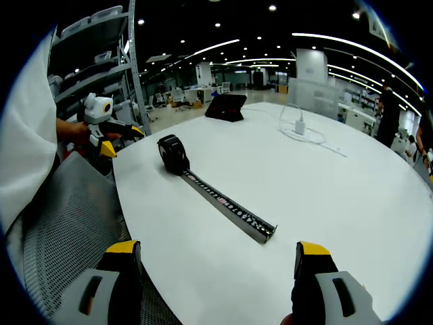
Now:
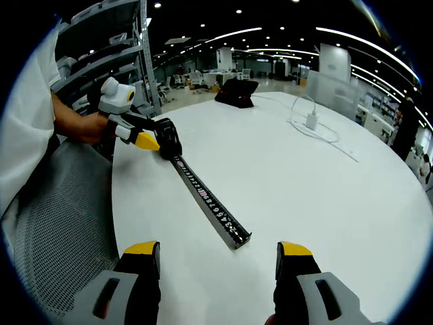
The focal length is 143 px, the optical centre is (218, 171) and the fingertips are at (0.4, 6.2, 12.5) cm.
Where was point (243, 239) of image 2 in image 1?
[270, 233]
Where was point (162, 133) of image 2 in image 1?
[171, 149]
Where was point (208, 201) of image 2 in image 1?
[230, 207]
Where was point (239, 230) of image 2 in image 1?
[264, 226]
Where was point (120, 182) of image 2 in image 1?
[130, 199]
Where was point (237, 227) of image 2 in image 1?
[262, 224]
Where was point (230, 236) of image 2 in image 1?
[259, 232]
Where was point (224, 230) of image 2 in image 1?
[253, 228]
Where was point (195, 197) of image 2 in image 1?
[214, 205]
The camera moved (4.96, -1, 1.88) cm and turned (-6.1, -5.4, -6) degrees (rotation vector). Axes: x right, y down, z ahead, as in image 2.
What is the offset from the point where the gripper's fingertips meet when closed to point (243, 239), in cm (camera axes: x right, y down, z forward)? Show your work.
Match in image 1: (270, 233)
Lens distortion: too large to triangulate
Depth by eye ~ 16.6 cm
Right of the camera ~ 3.3 cm
Down from the camera ~ 8.6 cm
Offset = (right, down, depth) - fingertips = (3.3, 8.6, 16.6) - (0.4, 6.2, 12.5) = (2.9, 2.4, 4.1) cm
Between the fingers? no
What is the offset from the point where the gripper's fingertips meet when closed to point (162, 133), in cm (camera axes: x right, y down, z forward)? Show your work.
Match in image 1: (171, 149)
Lens distortion: small
Without the rotation = (171, 149) rotated by (6.1, 5.4, 6) degrees = (188, 130)
Shift in x = 188 - 162 = 26 px
Pixels from centre = 188 - 218 = -30 px
Depth = (focal length * move right - pixels from centre * move ahead) / shift = (143 * 4.96 - (-30) * 1.88) / 26 = (709.28 - (-56.4)) / 26 = 765.68 / 26 = 29.4 cm
Right of the camera ~ -12.3 cm
Down from the camera ~ -8.5 cm
Offset = (right, down, depth) - fingertips = (-12.3, -8.5, 29.4) - (0.4, 6.2, 12.5) = (-12.7, -14.7, 16.9) cm
Between the fingers? no
